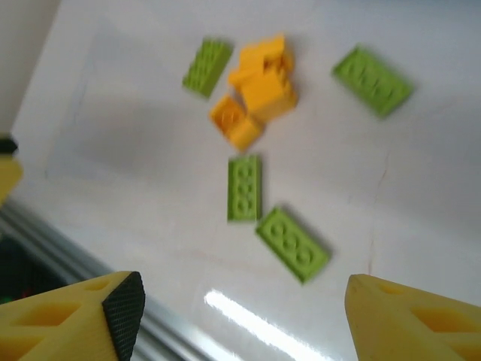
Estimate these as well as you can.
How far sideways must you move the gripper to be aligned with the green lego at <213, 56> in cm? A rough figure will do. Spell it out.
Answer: Left three centimetres.
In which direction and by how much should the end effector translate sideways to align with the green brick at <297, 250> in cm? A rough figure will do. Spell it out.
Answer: Right five centimetres.
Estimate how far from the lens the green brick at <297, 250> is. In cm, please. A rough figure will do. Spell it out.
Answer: Twenty-five centimetres.
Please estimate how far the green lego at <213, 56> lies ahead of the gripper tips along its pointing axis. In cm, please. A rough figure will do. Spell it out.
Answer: Twenty-nine centimetres.
